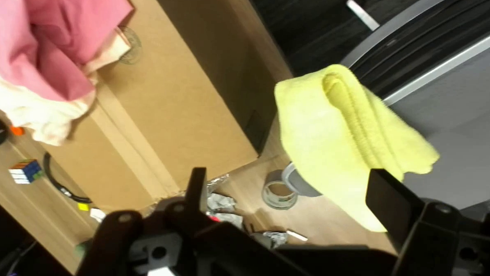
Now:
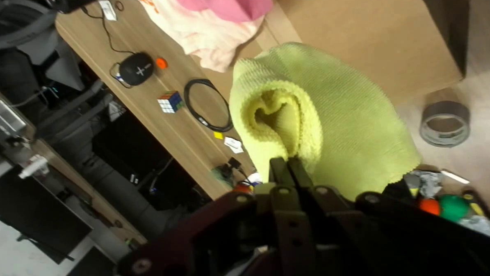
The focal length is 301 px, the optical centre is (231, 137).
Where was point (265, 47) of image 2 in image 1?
[99, 123]
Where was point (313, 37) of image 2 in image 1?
[141, 117]
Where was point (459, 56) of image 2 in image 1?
[256, 138]
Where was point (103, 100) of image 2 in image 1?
out of view
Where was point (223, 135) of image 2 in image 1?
[89, 207]
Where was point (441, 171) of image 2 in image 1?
[286, 230]
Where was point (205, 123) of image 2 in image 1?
[68, 194]
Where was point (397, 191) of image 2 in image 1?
hidden
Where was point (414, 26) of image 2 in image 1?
[216, 113]
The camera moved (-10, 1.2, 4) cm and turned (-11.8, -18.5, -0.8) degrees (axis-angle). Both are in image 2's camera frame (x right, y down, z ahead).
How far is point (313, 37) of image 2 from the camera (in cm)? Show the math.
In image 1: (141, 117)
Lens distortion: small
Corrected for the turn = (141, 117) rotated by (11.8, 18.5, 0.8) degrees = (240, 54)
Shift in x = 240 − 313 = -73 px
Pixels from centre = 240 − 231 = 9 px
Depth = (focal length × move right − pixels from centre × move ahead) ÷ shift = (301 × (-10) − 9 × 4) ÷ (-73) = (-3010 − 36) ÷ (-73) = -3046 ÷ (-73) = 41.7 cm
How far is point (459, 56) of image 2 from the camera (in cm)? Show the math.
In image 1: (256, 138)
Lens distortion: small
Corrected for the turn = (256, 138) rotated by (11.8, 18.5, 0.8) degrees = (363, 73)
Shift in x = 363 − 459 = -96 px
Pixels from centre = 363 − 231 = 132 px
Depth = (focal length × move right − pixels from centre × move ahead) ÷ shift = (301 × (-10) − 132 × 4) ÷ (-96) = (-3010 − 528) ÷ (-96) = -3538 ÷ (-96) = 36.9 cm
